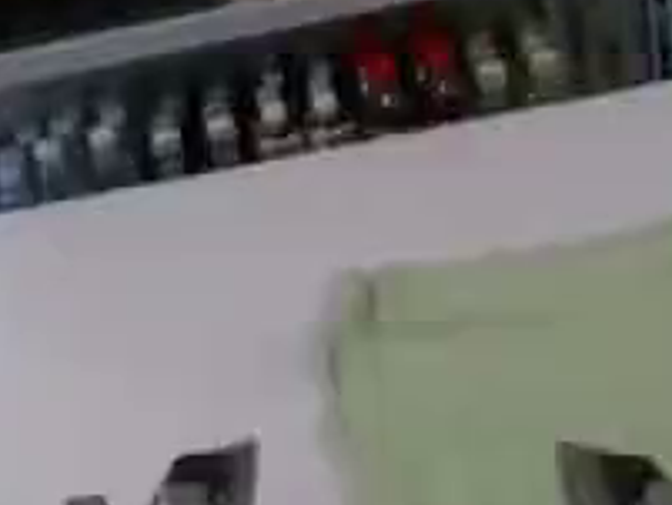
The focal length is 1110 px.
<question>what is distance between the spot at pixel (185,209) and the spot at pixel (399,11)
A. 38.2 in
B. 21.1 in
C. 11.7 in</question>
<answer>A</answer>
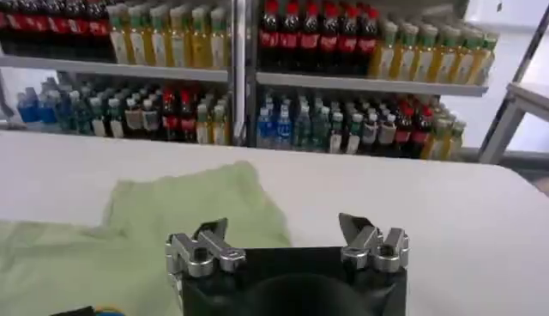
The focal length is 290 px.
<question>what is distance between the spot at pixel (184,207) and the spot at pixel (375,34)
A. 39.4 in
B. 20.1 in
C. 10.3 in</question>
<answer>A</answer>
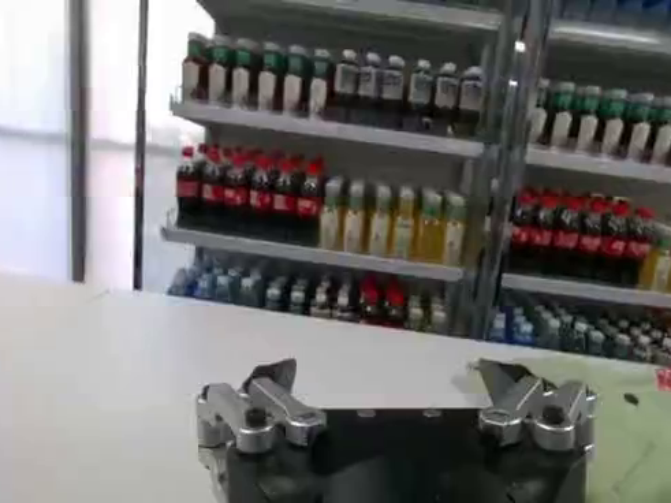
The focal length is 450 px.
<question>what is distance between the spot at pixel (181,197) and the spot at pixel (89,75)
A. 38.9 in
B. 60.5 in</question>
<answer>A</answer>
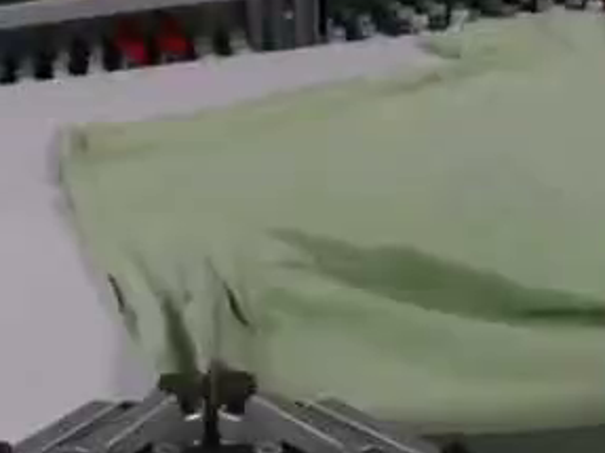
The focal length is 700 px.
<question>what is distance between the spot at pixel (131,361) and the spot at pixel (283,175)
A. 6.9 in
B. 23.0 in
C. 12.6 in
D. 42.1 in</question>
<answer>A</answer>
